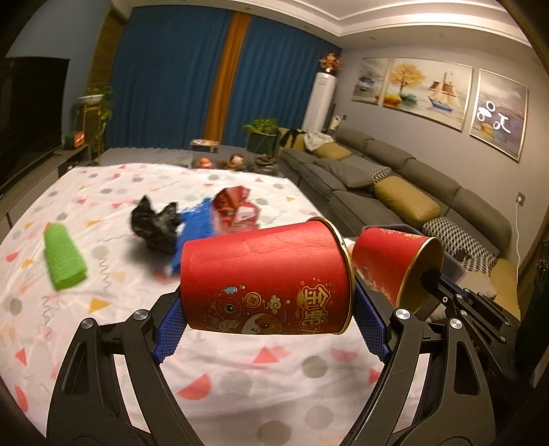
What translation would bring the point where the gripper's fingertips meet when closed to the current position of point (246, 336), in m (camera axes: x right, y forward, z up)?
(-0.030, 0.082, -0.101)

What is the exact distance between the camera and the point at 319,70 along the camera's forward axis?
2882 mm

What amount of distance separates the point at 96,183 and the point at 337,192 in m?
1.609

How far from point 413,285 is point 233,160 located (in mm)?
1383

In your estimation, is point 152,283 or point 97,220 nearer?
point 152,283

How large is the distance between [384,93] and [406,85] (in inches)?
15.10

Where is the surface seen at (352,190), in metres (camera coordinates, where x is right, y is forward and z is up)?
(0.717, 1.761, 0.245)

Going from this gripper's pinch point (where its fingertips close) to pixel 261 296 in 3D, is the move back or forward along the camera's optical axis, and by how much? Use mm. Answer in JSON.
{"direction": "back", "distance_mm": 42}

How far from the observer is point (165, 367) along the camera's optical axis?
0.491ft

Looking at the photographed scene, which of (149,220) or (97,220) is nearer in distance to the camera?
(149,220)

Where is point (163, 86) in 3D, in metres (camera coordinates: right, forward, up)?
(-1.587, 2.308, 1.921)

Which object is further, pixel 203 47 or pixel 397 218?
pixel 203 47

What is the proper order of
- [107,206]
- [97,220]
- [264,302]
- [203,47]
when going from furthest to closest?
[203,47], [107,206], [97,220], [264,302]

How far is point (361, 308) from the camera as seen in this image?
84 millimetres

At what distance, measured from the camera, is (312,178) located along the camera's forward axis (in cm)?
196.9

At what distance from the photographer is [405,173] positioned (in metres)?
1.760

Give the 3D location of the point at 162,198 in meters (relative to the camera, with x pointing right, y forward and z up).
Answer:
(-0.245, 0.421, 0.044)

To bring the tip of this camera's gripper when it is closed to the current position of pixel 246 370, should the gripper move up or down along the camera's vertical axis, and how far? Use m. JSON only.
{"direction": "down", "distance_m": 0.124}

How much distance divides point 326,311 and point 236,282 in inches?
1.75

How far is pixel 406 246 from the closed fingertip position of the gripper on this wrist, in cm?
10.6

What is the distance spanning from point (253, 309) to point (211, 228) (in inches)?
8.04

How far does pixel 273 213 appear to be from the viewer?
48.6cm

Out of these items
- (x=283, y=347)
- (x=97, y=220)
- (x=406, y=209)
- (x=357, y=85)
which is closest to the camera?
(x=283, y=347)

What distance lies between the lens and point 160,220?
267 mm

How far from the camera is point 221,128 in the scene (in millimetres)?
2974

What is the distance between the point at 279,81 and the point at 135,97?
7.436ft

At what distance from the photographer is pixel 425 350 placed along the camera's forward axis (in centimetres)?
5.5
